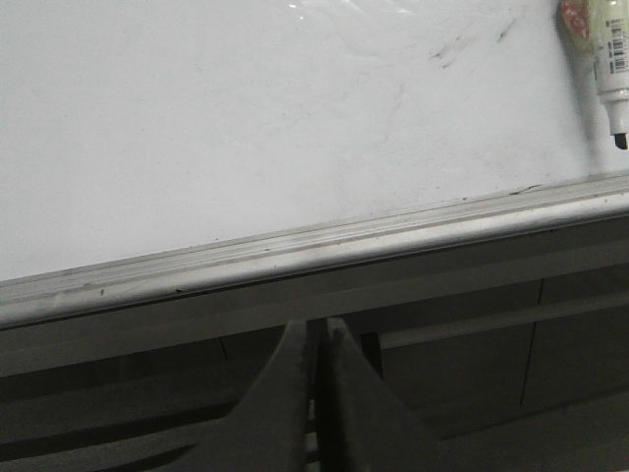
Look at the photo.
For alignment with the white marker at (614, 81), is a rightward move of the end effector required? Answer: yes
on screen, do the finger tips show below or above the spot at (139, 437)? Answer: above
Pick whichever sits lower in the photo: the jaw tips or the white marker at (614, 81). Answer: the jaw tips
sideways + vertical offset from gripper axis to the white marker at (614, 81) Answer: right: 13.4 centimeters and up: 5.2 centimeters
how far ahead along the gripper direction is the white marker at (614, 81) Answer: 12.3 centimeters
